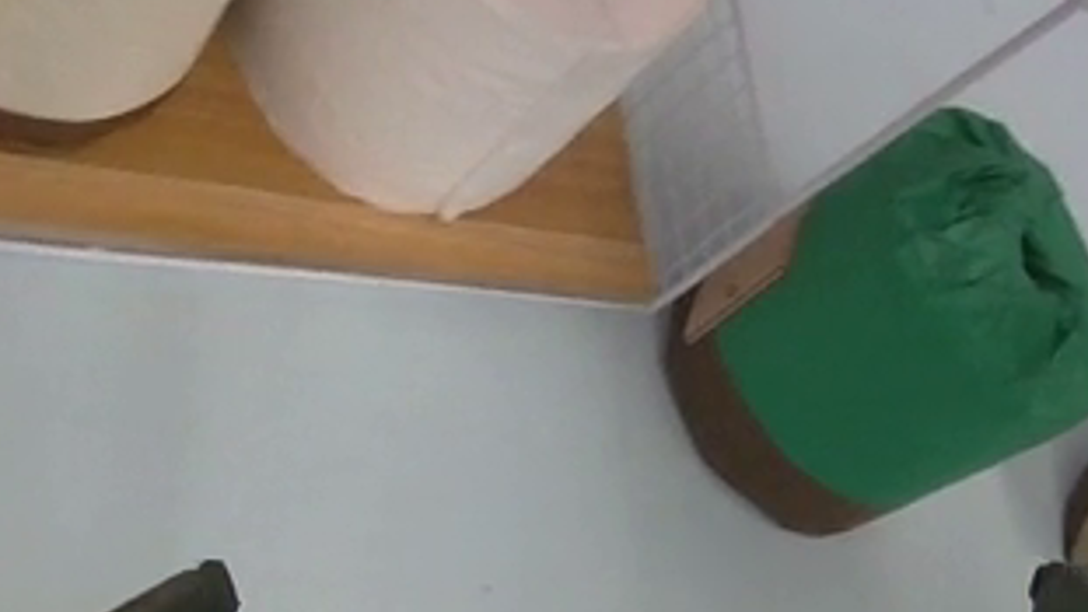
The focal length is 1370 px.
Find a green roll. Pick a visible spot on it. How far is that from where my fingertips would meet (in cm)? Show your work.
Where the fingertips would meet: pixel (624, 593), depth ≈ 14.9 cm
Green roll: pixel (946, 330), depth ≈ 40.4 cm
Forward = object depth - fingertip depth = 40.4 - 14.9 = 25.5 cm
Right of the fingertips ≈ 9.2 cm
Down from the fingertips ≈ -4.7 cm
Distance = √(forward² + right² + down²) = √(25.5² + 9.2² + (-4.7)²) = 27.5 cm
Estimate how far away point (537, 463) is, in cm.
44.4
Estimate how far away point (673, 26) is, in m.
0.378
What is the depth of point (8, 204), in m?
0.358
